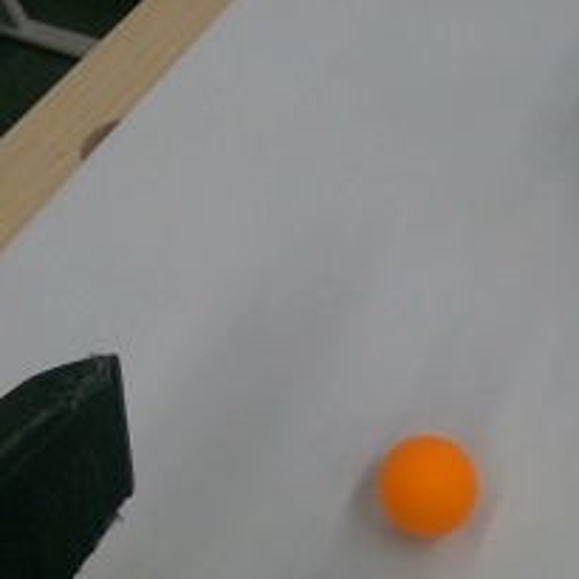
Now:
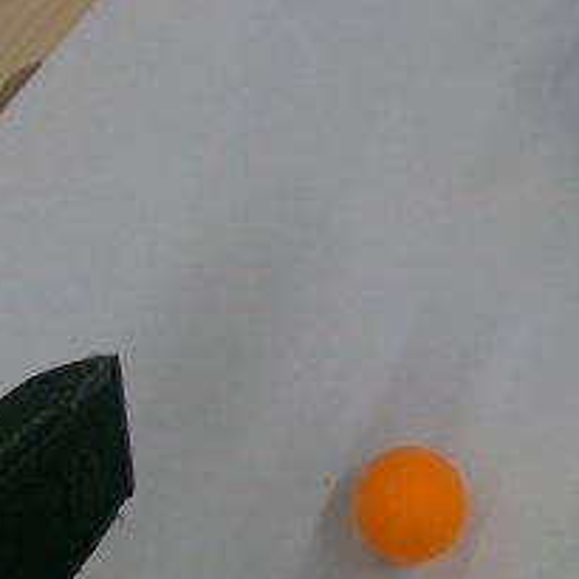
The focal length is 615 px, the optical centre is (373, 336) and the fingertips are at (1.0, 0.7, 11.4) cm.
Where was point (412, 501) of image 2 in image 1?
[428, 484]
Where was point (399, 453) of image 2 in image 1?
[416, 442]
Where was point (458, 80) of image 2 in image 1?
[479, 130]
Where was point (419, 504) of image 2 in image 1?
[434, 486]
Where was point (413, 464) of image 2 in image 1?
[428, 451]
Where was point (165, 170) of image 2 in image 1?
[219, 209]
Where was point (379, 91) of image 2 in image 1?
[409, 140]
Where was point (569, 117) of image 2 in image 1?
[577, 161]
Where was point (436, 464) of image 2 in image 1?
[449, 452]
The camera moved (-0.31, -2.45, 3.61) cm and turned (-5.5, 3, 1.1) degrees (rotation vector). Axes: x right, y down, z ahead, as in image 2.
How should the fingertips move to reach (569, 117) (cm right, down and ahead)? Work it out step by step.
Match in image 1: (577, 161)
Lens distortion: small
With the camera's turn undone = (577, 161) rotated by (5.5, -3, -1.1) degrees = (544, 95)
Parallax in x = 544 - 569 = -25 px
Pixels from centre = 544 - 373 = 171 px
Depth = (focal length * move right - pixels from centre * move ahead) / parallax = (615 * (-0.31) - 171 * 3.61) / (-25) = (-190.65 - 617.31) / (-25) = -807.96 / (-25) = 32.3 cm
Right of the camera = (x - centre x) * depth / focal length = (569 - 373) * 32.3 / 615 = 10.3 cm
Down from the camera = (y - centre y) * depth / focal length = (117 - 336) * 32.3 / 615 = -11.5 cm
From the fingertips = (right, down, depth) - fingertips = (10.3, -11.5, 32.3) - (1.0, 0.7, 11.4) = (9.3, -12.2, 20.9) cm
Between the fingers? no
